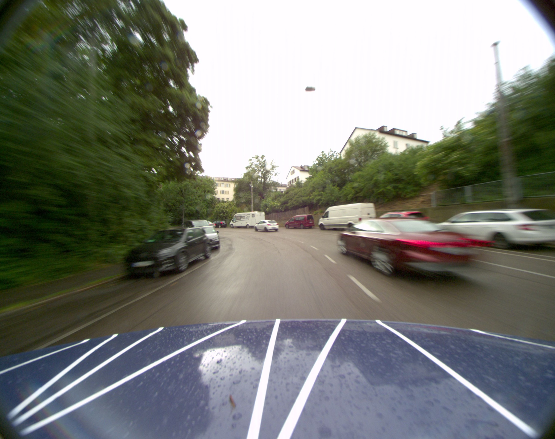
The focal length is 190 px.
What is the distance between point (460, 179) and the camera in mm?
14740

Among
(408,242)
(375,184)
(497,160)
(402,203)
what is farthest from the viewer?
(375,184)

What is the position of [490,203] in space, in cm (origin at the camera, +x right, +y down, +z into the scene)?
(1265, -107, 1164)

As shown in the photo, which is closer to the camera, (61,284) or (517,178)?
(61,284)

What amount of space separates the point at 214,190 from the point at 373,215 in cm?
5372

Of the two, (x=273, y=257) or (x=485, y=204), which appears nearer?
(x=273, y=257)

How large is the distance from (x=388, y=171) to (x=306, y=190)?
16.8 metres

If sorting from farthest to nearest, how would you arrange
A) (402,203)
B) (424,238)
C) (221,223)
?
1. (221,223)
2. (402,203)
3. (424,238)

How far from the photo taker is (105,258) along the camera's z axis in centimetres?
777

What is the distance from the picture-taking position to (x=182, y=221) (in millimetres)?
50054

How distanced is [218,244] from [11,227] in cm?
775

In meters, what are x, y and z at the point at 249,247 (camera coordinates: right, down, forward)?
(-1.82, 1.66, 12.40)

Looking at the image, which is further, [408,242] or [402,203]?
[402,203]

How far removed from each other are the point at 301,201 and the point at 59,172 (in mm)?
29979

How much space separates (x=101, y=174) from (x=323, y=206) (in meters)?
26.6

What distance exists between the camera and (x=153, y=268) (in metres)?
5.90

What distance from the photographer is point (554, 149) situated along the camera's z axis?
7926mm

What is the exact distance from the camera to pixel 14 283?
16.0ft

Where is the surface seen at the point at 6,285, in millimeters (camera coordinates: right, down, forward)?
(-6864, 1598, 4909)

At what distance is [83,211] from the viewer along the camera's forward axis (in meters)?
6.97

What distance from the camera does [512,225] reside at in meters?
6.93

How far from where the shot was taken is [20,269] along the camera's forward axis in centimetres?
525

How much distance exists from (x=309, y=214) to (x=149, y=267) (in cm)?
2763
